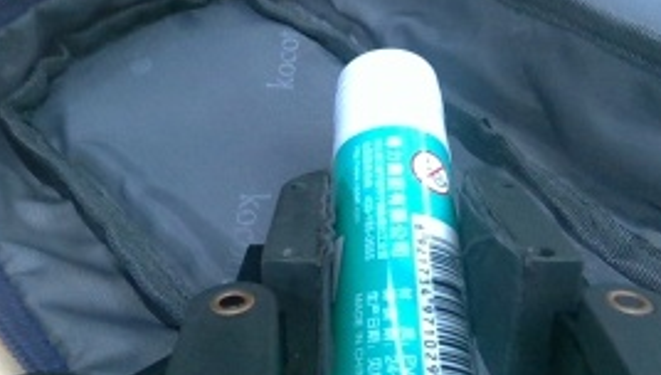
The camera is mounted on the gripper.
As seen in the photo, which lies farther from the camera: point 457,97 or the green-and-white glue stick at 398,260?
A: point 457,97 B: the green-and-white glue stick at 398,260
A
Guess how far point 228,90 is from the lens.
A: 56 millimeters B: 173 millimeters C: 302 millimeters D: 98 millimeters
B
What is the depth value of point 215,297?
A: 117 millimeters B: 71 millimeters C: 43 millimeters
B
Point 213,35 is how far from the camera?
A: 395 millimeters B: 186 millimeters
B
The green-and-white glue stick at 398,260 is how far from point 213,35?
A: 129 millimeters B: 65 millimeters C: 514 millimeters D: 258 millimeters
A
